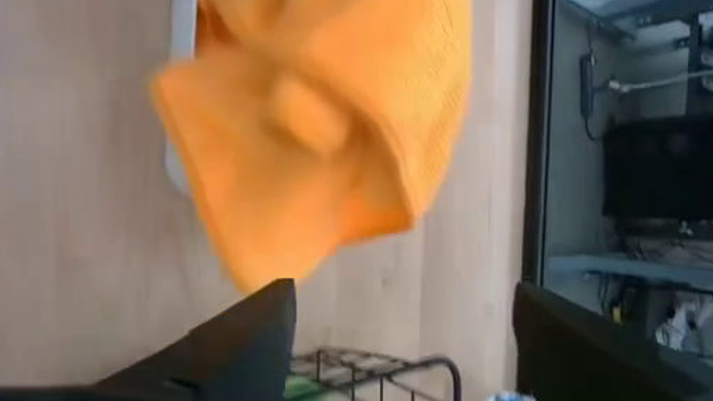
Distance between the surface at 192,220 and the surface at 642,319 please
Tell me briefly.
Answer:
The estimated distance from the surface at 642,319 to the surface at 192,220 is 273.2 centimetres.
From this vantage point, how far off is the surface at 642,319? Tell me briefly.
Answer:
The estimated depth of the surface at 642,319 from the camera is 237.8 centimetres.
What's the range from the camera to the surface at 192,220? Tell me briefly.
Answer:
The surface at 192,220 appears at a camera distance of 29.7 centimetres.
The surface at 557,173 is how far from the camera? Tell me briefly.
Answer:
Relative to the camera, the surface at 557,173 sits at a depth of 205.3 centimetres.
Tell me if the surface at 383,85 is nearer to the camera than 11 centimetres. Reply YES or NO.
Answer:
NO.
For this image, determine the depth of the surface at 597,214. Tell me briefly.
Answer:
The depth of the surface at 597,214 is 228.5 centimetres.
